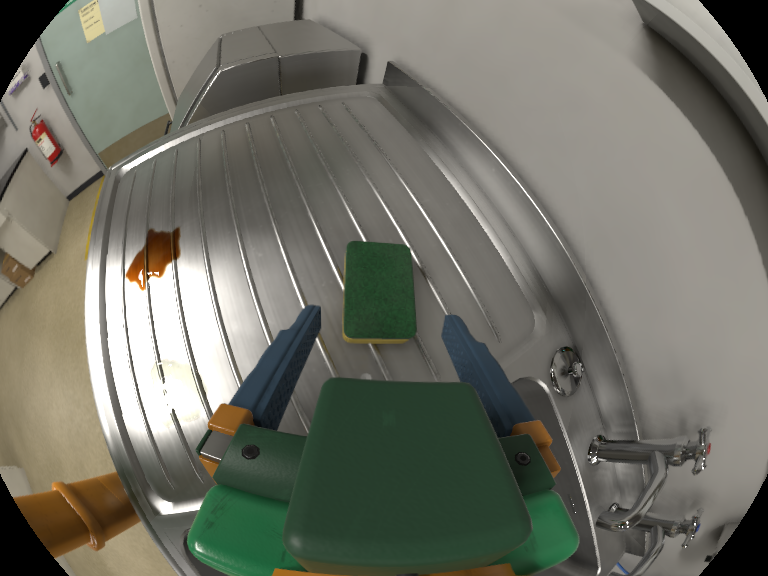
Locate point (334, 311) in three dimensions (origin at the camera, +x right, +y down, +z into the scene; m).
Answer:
(-0.049, 0.023, 0.252)

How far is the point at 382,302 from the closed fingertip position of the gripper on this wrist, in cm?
6.2

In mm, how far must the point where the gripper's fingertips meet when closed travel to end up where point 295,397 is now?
121

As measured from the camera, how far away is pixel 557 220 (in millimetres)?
274

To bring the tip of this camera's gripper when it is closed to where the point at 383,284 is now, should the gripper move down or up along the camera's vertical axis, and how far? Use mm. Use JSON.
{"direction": "up", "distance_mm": 25}

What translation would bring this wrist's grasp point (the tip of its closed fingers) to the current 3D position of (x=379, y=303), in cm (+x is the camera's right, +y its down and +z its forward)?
(-0.3, -0.9, 6.0)

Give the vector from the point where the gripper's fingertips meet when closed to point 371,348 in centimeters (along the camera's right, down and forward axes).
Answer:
(-1.1, 3.6, 7.6)

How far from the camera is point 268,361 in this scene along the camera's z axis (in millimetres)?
98

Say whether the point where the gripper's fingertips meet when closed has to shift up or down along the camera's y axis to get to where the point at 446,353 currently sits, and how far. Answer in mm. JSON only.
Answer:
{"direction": "down", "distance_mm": 46}

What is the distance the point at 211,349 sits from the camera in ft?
0.69

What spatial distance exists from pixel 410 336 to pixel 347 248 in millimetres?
101

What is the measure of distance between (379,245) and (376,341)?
0.302 ft

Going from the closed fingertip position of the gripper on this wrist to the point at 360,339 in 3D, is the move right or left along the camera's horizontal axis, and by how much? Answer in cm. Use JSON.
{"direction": "left", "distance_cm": 2.0}

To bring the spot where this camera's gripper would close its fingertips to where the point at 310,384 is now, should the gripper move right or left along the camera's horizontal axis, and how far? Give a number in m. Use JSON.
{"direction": "left", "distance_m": 0.067}

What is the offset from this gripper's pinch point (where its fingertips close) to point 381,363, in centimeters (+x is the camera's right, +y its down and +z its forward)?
(-0.1, 5.0, 7.2)

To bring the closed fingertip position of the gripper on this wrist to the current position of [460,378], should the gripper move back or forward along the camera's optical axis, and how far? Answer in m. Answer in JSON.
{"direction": "back", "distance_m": 0.043}

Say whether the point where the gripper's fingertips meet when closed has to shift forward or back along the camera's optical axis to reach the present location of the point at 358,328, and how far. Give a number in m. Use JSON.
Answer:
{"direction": "forward", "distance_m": 0.048}

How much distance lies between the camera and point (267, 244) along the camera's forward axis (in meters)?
0.26

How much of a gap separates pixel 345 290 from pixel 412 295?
0.201 ft

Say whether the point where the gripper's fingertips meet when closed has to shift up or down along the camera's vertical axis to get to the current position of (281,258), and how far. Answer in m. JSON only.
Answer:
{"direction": "up", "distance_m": 0.054}
